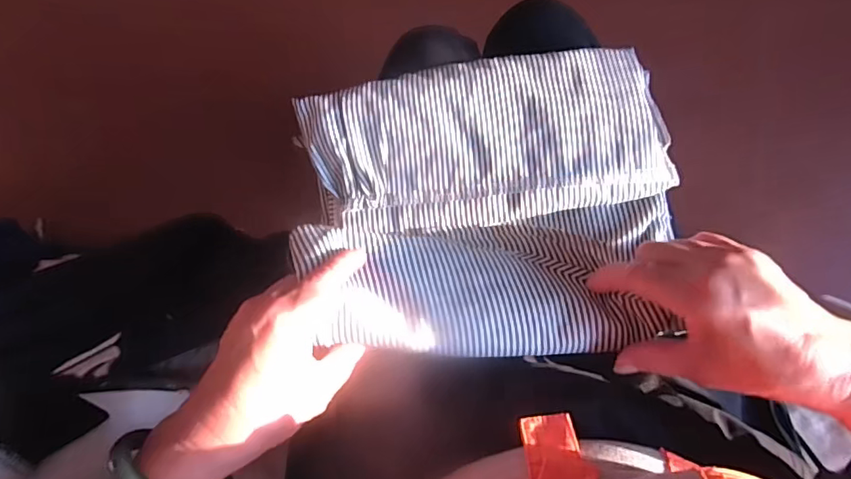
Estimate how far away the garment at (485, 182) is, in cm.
37.6
